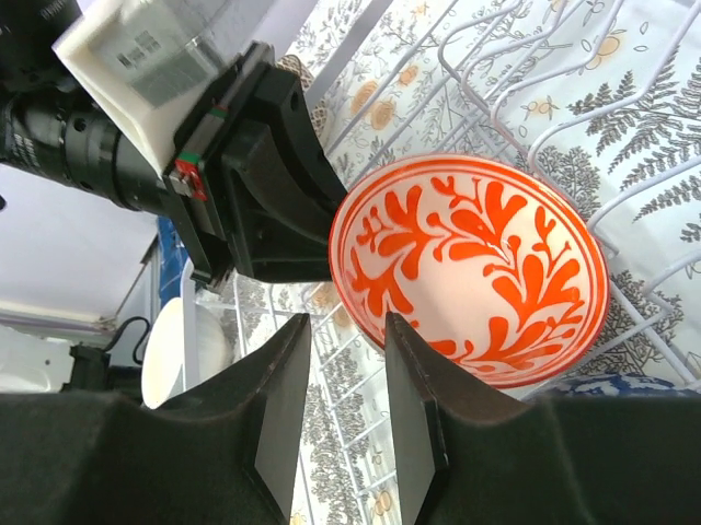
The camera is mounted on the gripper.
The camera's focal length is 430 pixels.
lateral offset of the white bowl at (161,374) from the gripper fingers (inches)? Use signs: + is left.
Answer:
8.4
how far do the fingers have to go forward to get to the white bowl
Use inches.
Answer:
5.4
